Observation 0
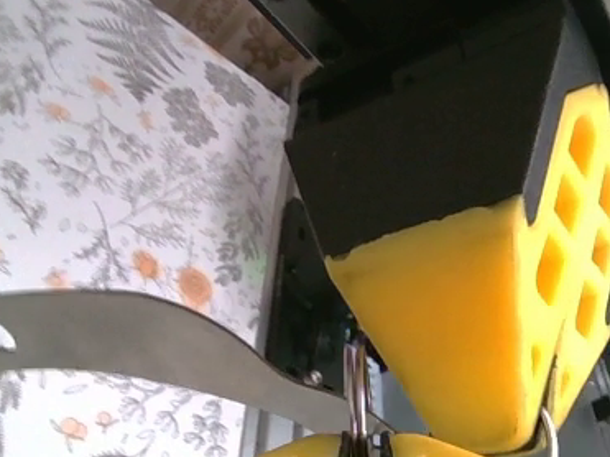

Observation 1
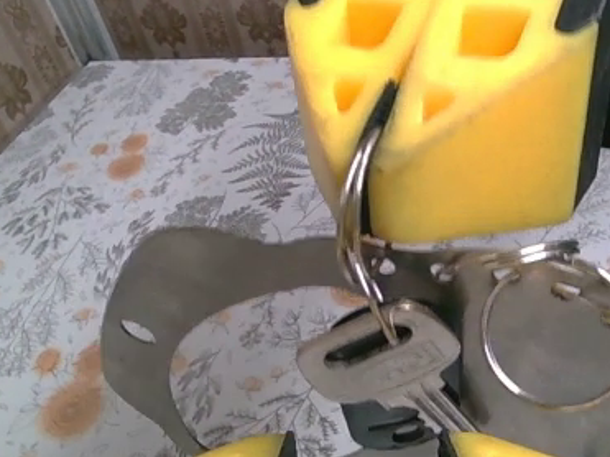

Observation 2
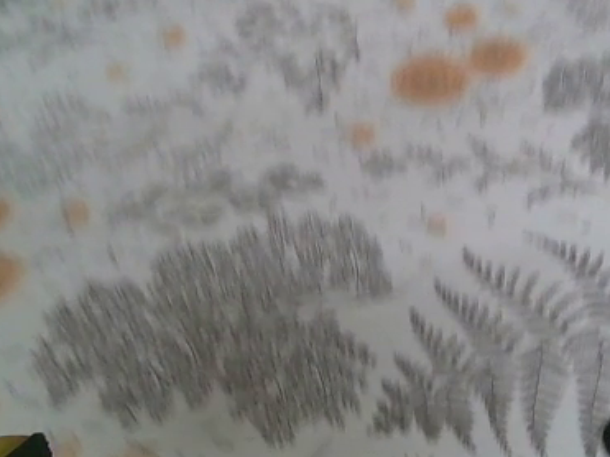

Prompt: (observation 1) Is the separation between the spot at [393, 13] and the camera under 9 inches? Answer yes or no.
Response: Yes.

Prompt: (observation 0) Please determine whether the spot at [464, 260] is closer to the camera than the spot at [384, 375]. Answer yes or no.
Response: Yes.

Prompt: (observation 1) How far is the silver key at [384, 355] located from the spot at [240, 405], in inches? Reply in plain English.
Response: The silver key at [384, 355] and the spot at [240, 405] are 13.7 inches apart.

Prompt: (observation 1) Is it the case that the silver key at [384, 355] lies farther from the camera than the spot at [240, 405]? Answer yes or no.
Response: No.

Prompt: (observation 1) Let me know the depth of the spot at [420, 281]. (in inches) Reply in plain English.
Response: Relative to the camera, the spot at [420, 281] sits at a depth of 3.9 inches.

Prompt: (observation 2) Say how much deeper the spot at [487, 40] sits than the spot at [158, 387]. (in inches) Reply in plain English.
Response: The front-to-back separation from the spot at [158, 387] back to the spot at [487, 40] is 3.5 inches.

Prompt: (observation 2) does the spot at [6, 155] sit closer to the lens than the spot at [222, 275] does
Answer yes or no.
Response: No.

